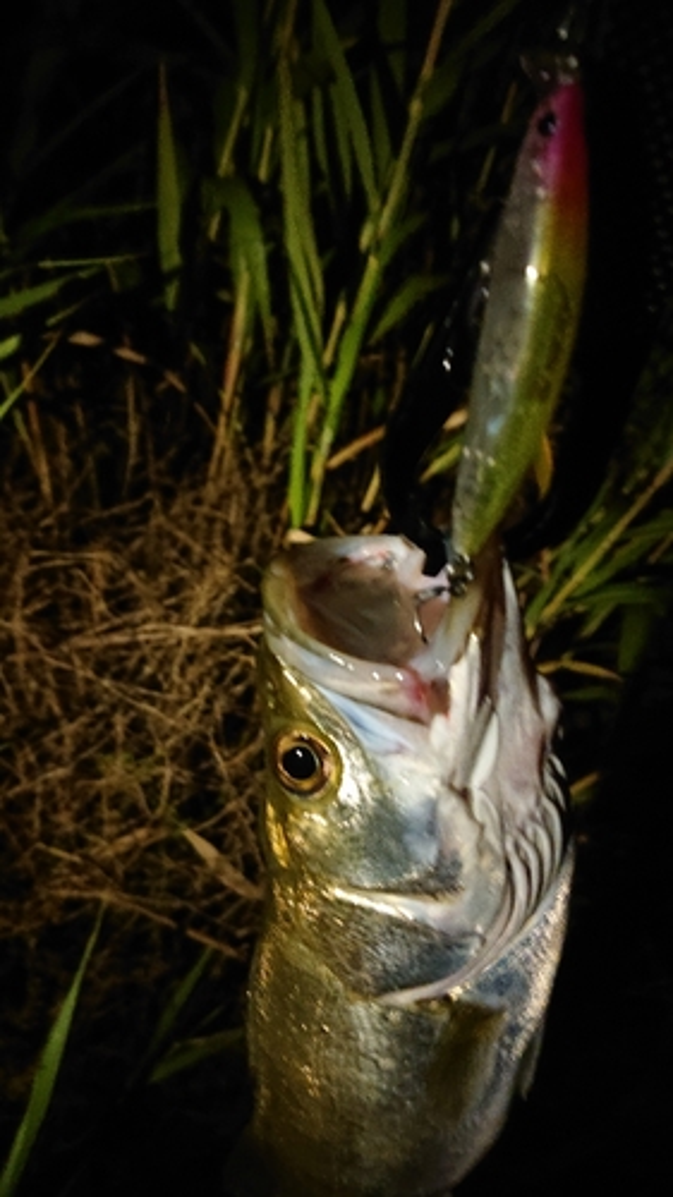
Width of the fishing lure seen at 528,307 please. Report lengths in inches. 0.8 inches or so.
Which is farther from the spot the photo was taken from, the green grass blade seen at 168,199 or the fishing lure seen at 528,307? The green grass blade is deeper.
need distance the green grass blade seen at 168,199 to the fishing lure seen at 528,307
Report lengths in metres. I get 0.240 metres.
